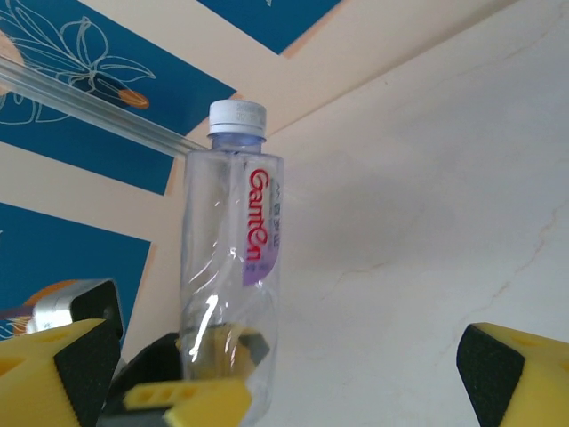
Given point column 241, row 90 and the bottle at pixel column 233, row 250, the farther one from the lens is point column 241, row 90.
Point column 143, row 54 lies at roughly 0.56 m from the camera.
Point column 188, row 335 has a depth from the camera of 0.19 m.
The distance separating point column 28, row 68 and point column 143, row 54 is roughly 0.26 m.
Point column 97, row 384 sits 0.09 m from the camera.
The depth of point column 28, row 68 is 0.64 m.
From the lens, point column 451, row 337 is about 0.32 m away.
